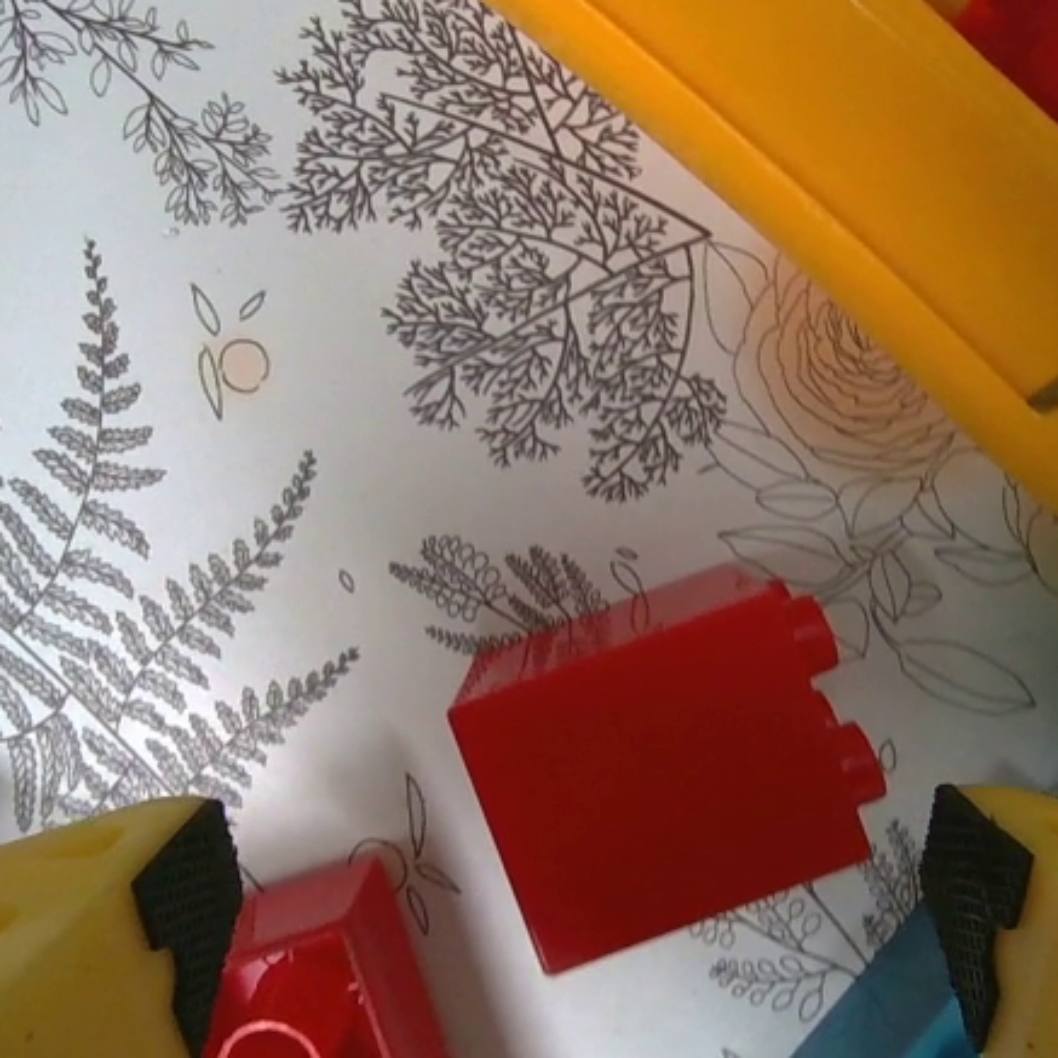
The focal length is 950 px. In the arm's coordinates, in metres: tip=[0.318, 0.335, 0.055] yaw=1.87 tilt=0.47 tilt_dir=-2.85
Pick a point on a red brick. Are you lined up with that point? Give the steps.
Red brick: pixel (674, 771)
Going straight down, the gripper lands at: (579, 808)
Offset right in the image ≈ 0.010 m
Offset up in the image ≈ 0.003 m
Image right, in the arm's axes = (cos(yaw), sin(yaw)) = (cos(1.87), sin(1.87)) = (-0.295, 0.956)
Image up, in the arm's axes = (-sin(yaw), cos(yaw)) = (-0.956, -0.295)
Move = offset right · image right + offset up · image up = 0.010 · (-0.295, 0.956) + 0.003 · (-0.956, -0.295) = (-0.006, 0.009) m
Target = tip + move = (0.318, 0.335) + (-0.006, 0.009) = (0.312, 0.344) m
Length of the move = √((-0.006)² + 0.009²) = 0.011 m
Lined up (within 0.02 m)? 0.011 < 0.02, so yes
